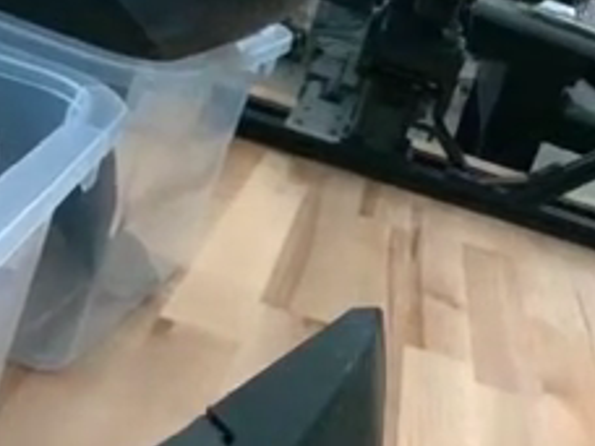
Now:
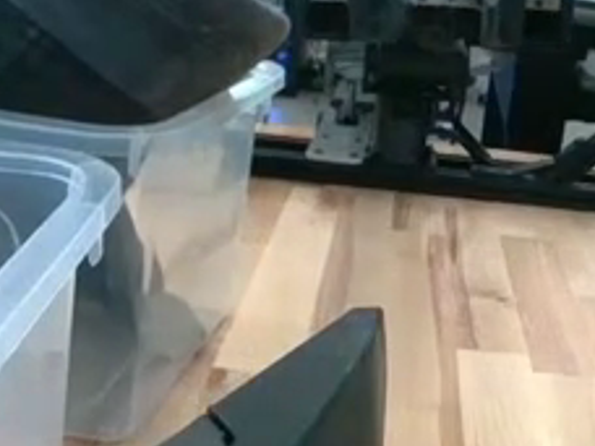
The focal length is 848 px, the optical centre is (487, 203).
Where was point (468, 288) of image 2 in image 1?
[423, 286]
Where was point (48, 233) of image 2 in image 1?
[48, 151]
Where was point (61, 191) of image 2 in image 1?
[61, 110]
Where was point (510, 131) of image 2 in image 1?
[485, 141]
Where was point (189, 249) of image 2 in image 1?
[156, 192]
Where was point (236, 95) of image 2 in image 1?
[242, 50]
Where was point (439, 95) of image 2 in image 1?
[429, 91]
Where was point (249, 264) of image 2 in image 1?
[211, 220]
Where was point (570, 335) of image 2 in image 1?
[516, 353]
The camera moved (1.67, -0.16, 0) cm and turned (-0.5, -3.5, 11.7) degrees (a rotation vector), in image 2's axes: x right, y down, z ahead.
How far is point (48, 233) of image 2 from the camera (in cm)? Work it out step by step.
Same point in image 1: (48, 151)
Lens distortion: small
Without the rotation = (48, 151) rotated by (0.5, 3.5, -11.7) degrees = (109, 228)
Shift in x = 109 - 48 = 61 px
Pixels from centre = 109 - 487 = -378 px
Depth = (focal length × move right - pixels from centre × move ahead) / shift = (848 × 1.67 - (-378) × 0) / 61 = (1416.16 - 0) / 61 = 1416.16 / 61 = 23.2 cm
